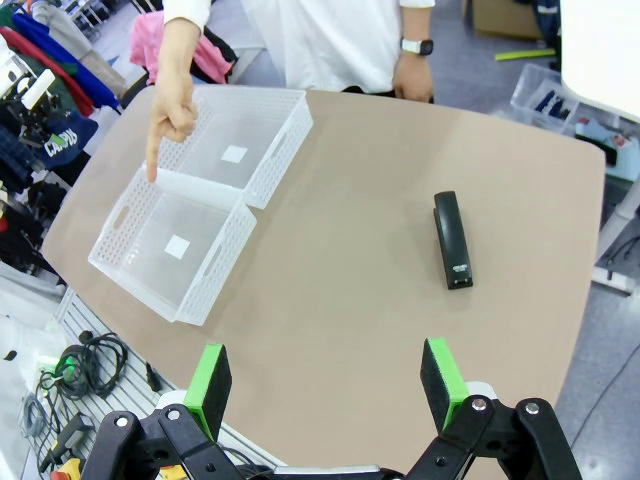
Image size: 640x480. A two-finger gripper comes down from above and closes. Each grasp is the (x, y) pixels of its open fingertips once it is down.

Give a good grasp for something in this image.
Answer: [[432, 246], [471, 240]]

